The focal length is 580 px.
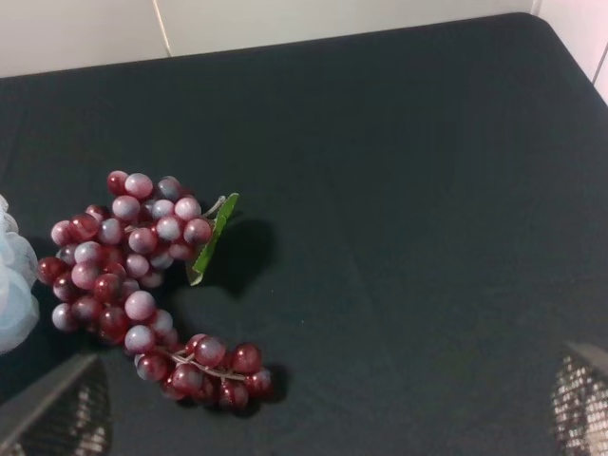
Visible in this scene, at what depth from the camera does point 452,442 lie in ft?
1.20

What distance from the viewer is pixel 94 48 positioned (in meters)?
0.64

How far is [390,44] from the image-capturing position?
0.66 m

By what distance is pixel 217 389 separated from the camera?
1.249ft

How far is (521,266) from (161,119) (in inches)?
14.50

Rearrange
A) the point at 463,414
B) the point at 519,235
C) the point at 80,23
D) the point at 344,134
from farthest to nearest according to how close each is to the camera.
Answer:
the point at 80,23, the point at 344,134, the point at 519,235, the point at 463,414

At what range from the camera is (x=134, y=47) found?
64.8 centimetres

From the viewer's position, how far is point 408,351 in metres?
0.41

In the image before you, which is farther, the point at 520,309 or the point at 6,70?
the point at 6,70

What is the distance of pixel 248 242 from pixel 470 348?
19.1cm

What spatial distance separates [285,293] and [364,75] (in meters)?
0.29

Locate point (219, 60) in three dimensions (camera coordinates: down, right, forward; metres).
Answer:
(-0.188, -0.096, 0.648)

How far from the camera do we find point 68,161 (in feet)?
1.81

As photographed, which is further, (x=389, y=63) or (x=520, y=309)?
(x=389, y=63)

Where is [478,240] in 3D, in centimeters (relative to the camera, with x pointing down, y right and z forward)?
(1.0, 13.9, 46.8)

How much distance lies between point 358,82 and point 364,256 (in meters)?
0.23

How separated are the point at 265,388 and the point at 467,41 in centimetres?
46.3

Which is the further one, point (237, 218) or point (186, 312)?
point (237, 218)

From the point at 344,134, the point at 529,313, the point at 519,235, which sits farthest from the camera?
the point at 344,134

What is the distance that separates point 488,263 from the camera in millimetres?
453

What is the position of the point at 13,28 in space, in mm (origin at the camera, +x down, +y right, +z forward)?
(-211, -307, 613)

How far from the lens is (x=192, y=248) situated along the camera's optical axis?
42.6 cm

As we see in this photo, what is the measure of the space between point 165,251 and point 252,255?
7.1cm
